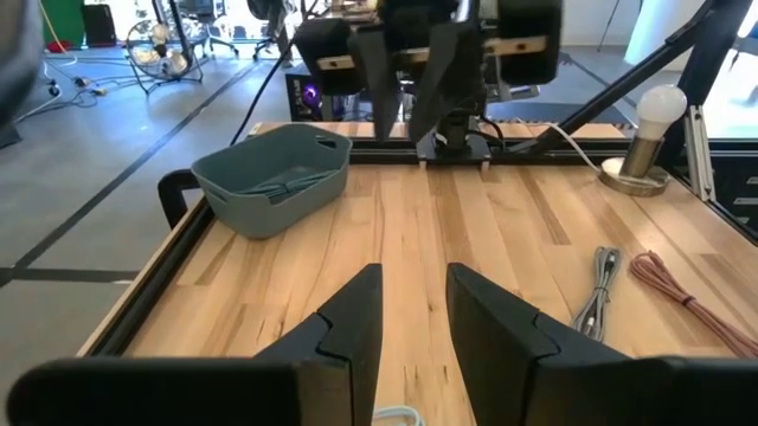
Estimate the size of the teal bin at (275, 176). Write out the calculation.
Physical size ~ 21.4 cm
Opposite edges: (212, 207), (350, 149)
Size in the image = sqrt((350 - 212)**2 + (207 - 149)**2) = 150 px
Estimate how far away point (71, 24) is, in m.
3.74
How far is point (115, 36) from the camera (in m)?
3.98
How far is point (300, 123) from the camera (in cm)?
62.2
